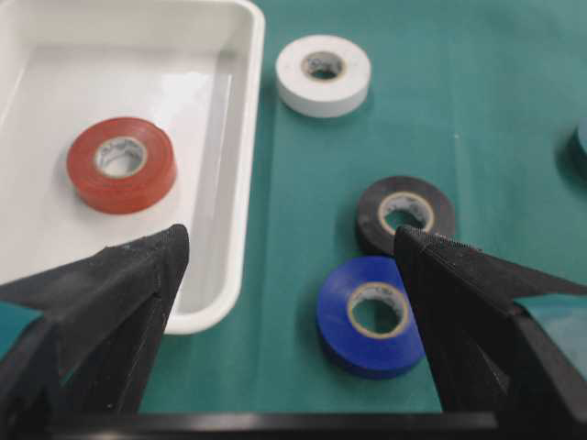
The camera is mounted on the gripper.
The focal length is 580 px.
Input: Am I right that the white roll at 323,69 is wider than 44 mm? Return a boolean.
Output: True
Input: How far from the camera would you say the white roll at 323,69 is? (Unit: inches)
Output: 19.4 in
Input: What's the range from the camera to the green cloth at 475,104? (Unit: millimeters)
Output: 476 mm
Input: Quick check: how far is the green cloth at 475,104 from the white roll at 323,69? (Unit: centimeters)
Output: 12.9 cm
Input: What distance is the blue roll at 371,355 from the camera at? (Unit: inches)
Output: 13.4 in
